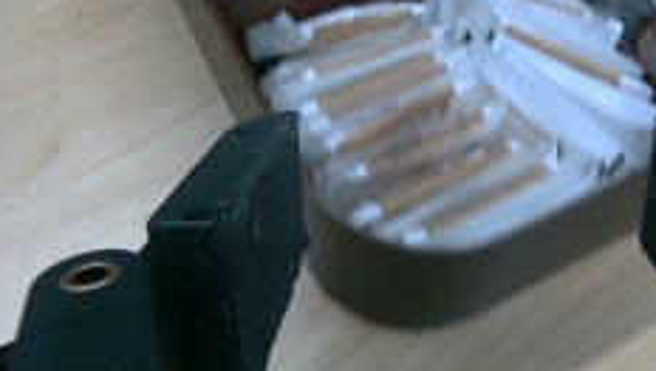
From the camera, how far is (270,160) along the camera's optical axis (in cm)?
9.4

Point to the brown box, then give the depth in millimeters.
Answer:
(456,267), 169 millimeters

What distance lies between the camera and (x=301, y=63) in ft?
0.680

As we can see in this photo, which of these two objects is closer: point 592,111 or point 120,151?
point 592,111

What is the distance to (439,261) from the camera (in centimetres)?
16.6

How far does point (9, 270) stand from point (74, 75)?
8.6 centimetres

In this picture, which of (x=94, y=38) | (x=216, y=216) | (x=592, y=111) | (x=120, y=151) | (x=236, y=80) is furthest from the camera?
(x=94, y=38)

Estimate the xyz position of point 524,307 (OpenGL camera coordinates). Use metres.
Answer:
(0.069, -0.043, -0.209)

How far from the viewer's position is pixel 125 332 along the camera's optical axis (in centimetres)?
6.8

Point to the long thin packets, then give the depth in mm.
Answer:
(456, 120), 192 mm

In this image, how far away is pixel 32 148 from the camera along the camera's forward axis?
249 mm

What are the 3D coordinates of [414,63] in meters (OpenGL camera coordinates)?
(0.029, 0.041, -0.205)

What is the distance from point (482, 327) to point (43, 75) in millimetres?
200

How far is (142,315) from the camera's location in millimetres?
70

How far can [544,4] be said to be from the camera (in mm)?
214

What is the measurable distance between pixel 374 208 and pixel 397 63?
0.187 feet

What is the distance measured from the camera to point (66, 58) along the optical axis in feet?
0.898

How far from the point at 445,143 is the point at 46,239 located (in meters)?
0.141
